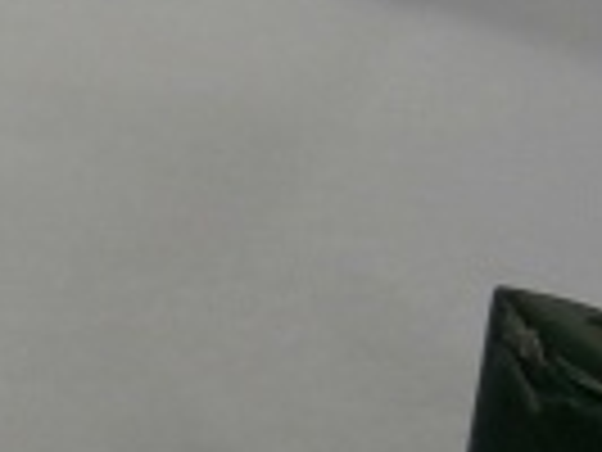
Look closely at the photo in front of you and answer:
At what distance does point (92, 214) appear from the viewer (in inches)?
6.94

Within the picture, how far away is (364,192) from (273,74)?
0.105ft

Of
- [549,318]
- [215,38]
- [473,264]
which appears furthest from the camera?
[215,38]

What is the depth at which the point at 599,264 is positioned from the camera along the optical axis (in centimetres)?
18.5

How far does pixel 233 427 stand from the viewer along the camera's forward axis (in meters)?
0.157

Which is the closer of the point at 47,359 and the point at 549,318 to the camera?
the point at 549,318

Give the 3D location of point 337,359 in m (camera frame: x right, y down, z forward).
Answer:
(0.005, 0.022, 0.167)

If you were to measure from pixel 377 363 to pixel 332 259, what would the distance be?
0.021m

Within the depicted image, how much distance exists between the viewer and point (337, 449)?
6.21 inches

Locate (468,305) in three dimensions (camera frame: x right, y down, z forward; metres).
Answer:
(0.026, 0.014, 0.176)

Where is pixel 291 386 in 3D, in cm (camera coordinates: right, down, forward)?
(-0.2, 2.6, 16.3)

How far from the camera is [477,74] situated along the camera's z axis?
0.206m

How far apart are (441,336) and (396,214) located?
0.025m

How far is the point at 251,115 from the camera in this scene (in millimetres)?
194

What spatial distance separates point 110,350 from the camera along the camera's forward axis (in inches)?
6.36

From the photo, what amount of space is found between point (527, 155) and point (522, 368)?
0.349ft

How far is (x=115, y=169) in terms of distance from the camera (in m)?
0.183

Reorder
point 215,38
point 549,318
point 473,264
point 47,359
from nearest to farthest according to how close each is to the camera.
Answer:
point 549,318 < point 47,359 < point 473,264 < point 215,38

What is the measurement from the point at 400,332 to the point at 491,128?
0.048 meters

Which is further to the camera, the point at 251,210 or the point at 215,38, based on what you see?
the point at 215,38

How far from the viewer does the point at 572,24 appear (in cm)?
21.7

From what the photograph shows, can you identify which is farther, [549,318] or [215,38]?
[215,38]

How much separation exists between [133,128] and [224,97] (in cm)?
1.9
